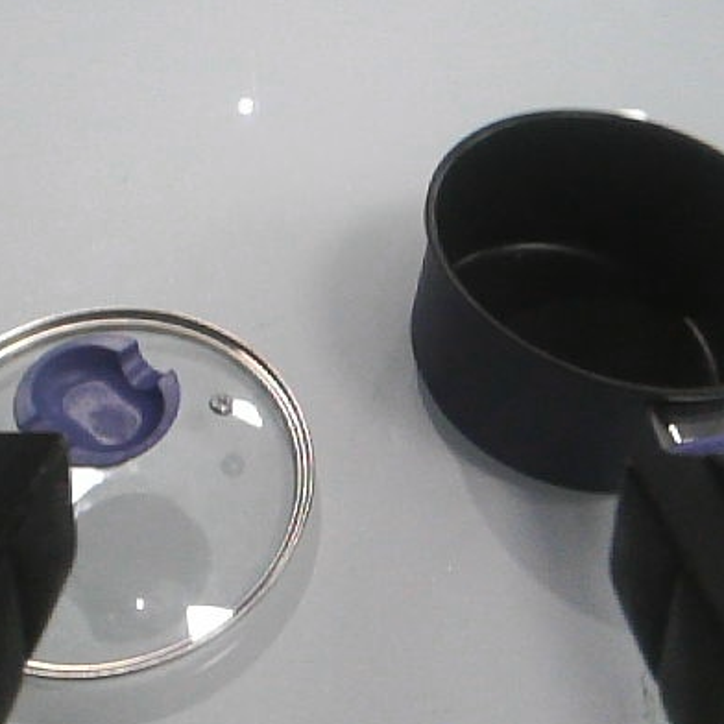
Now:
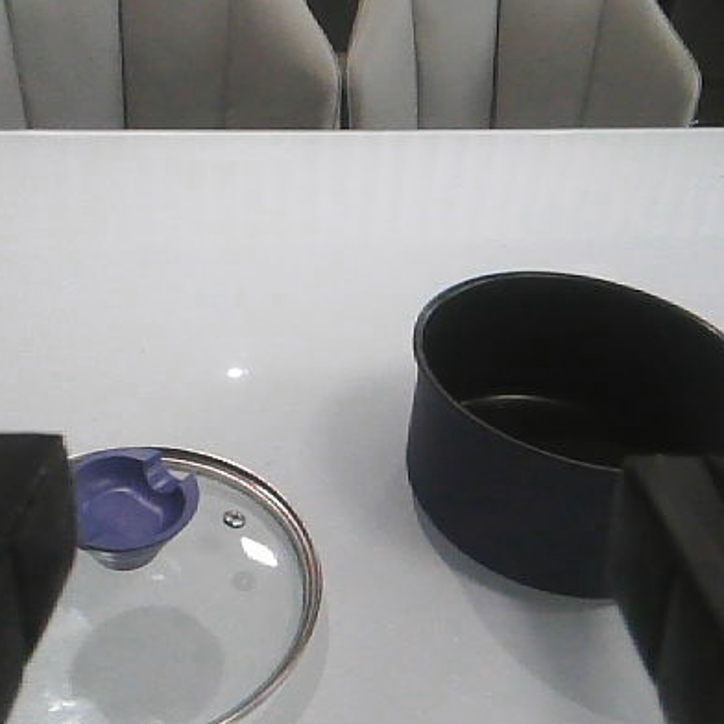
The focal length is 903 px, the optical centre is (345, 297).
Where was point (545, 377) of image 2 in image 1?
[569, 224]
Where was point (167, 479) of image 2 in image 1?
[146, 372]
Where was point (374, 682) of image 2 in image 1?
[367, 581]
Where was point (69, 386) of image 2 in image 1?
[39, 225]
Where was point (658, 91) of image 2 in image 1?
out of view
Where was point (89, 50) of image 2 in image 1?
out of view
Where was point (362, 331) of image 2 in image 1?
[367, 154]
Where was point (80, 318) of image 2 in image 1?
[48, 135]
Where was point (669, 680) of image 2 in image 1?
on the gripper
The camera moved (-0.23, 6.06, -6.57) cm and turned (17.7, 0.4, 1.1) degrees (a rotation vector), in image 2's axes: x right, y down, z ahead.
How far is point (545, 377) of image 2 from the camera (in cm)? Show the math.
Match in image 1: (569, 224)
Lens distortion: small
With the camera's turn undone = (569, 224) rotated by (-17.7, -0.4, -1.1) degrees = (568, 502)
Shift in y = 502 - 377 = 125 px
Pixels from centre = 502 - 297 = 205 px
Depth = (focal length · move down - pixels from centre · move ahead) / shift = (903 · 6.06 - 205 · (-6.57)) / 125 = (5472.18 - (-1346.85)) / 125 = 6819.03 / 125 = 54.6 cm
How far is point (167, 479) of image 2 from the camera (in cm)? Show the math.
Match in image 1: (146, 372)
Lens distortion: small
With the camera's turn undone = (146, 372) rotated by (-17.7, -0.4, -1.1) degrees = (128, 675)
Shift in y = 675 - 479 = 196 px
Pixels from centre = 675 - 297 = 378 px
Depth = (focal length · move down - pixels from centre · move ahead) / shift = (903 · 6.06 - 378 · (-6.57)) / 196 = (5472.18 - (-2483.46)) / 196 = 7955.64 / 196 = 40.6 cm
